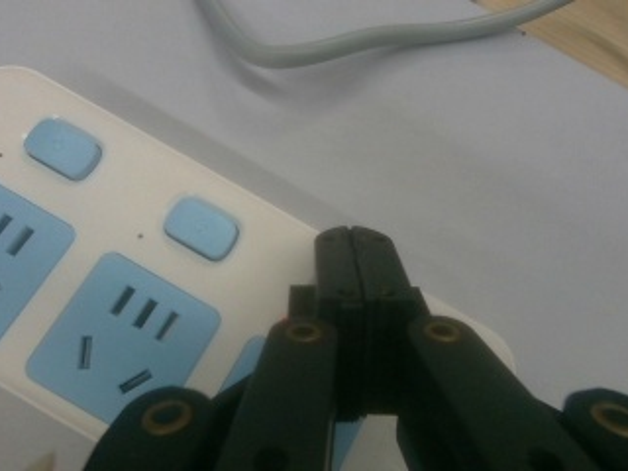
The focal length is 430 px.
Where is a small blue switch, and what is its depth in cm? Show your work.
Location: (59, 144)
Opposite edges: (31, 129), (94, 165)
Span in the image = √((94 − 31)² + (165 − 129)²) = 73 px
Physical span ≈ 1.9 cm
Distance = focal length × physical span ÷ span in the image = 430 × 1.9 ÷ 73 = 11.2 cm
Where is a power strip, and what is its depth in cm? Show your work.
Location: (99, 269)
Opposite edges: (5, 392), (151, 138)
Span in the image = √((151 − 5)² + (392 − 138)²) = 293 px
Physical span ≈ 6.9 cm
Distance = focal length × physical span ÷ span in the image = 430 × 6.9 ÷ 293 = 10.1 cm
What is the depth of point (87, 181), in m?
0.11
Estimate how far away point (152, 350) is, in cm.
10.1
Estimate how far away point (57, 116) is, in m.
0.11
